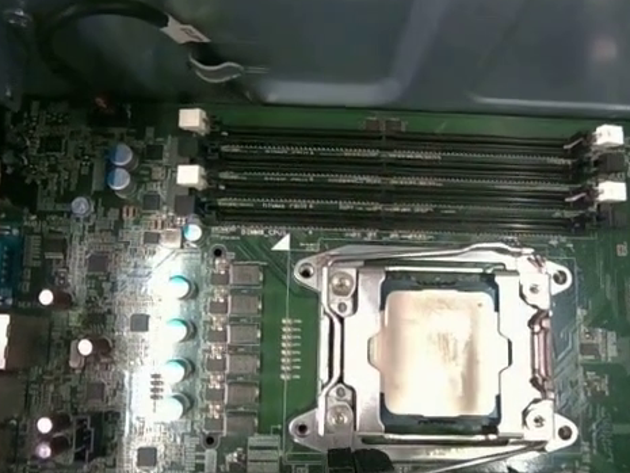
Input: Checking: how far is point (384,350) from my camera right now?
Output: About 184 mm.
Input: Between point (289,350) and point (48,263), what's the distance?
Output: About 92 mm.
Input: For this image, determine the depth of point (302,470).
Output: About 182 mm.
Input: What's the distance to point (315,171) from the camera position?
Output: About 199 mm.
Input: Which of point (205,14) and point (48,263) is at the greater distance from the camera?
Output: Point (48,263).
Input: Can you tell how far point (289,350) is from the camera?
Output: About 189 mm.
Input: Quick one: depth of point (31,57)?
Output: About 170 mm.
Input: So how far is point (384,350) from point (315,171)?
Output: About 69 mm.
